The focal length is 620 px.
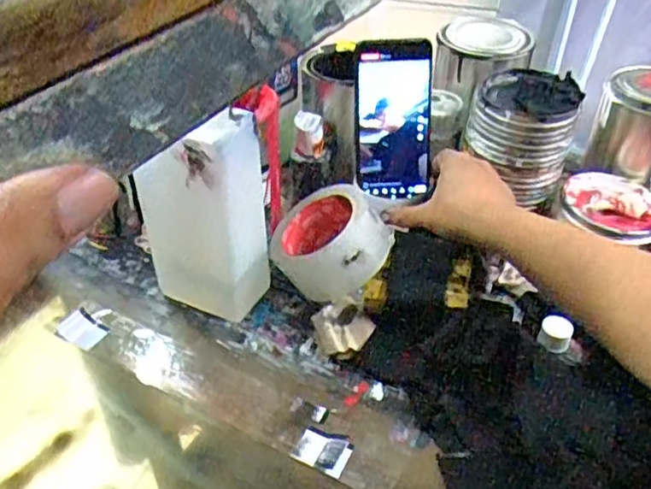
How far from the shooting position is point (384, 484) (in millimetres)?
466

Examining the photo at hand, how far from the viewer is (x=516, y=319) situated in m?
0.569

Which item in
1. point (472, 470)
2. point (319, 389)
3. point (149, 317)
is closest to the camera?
point (472, 470)

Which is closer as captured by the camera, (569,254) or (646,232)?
(569,254)

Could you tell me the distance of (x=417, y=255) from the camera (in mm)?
570

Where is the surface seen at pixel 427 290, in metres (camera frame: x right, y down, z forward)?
(0.091, 0.041, 0.553)

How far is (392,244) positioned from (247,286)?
140 mm

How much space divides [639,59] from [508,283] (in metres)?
1.762

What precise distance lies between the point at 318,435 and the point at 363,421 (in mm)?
40

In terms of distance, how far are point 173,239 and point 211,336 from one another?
0.096 metres

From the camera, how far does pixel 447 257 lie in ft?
1.873

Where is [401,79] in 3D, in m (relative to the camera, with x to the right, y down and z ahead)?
(0.074, -0.162, 0.609)

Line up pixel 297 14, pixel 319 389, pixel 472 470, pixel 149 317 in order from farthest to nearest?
pixel 149 317 > pixel 319 389 > pixel 472 470 > pixel 297 14

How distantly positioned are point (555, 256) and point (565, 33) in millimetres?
2257

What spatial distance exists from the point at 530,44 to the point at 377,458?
1.542 feet

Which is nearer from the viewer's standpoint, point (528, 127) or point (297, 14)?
point (297, 14)

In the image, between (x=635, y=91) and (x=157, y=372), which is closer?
(x=157, y=372)

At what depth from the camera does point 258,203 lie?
1.797 feet

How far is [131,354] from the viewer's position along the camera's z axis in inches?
22.04

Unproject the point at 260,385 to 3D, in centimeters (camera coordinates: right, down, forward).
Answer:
(-5.6, 11.9, 53.0)

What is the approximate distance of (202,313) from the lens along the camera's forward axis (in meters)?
0.596

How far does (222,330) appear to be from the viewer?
0.580 metres

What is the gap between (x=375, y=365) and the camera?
0.536m
